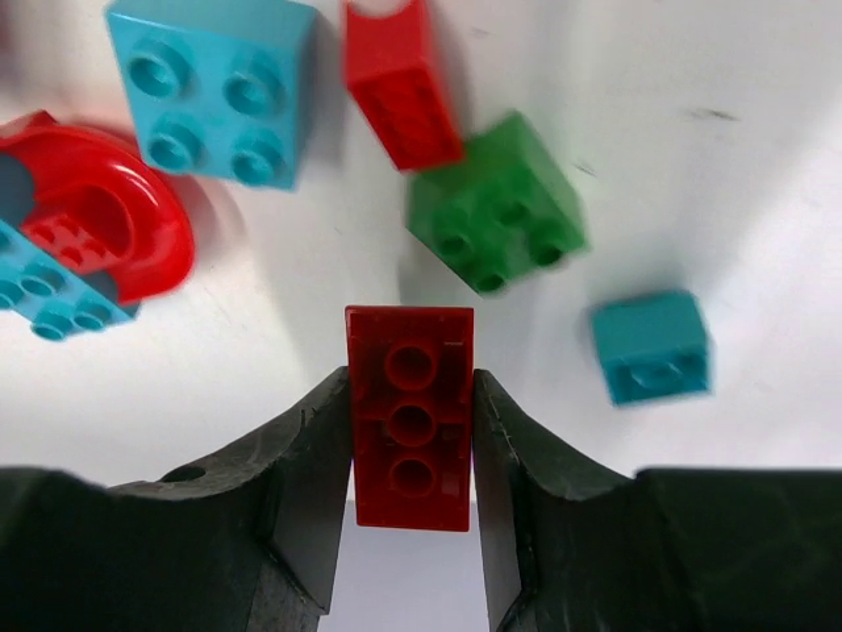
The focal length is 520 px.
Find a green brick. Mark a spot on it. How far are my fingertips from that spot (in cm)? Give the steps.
Where the fingertips would meet: pixel (412, 377), depth ≈ 14.9 cm
Green brick: pixel (497, 213), depth ≈ 11.4 cm
Ahead = object depth - fingertip depth = 11.4 - 14.9 = -3.5 cm
Right of the fingertips ≈ 2.0 cm
Down from the fingertips ≈ -4.0 cm
Total distance = √(ahead² + right² + down²) = √((-3.5)² + 2.0² + (-4.0)²) = 5.7 cm
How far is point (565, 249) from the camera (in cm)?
12.0
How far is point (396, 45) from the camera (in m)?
0.091
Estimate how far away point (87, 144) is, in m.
0.116
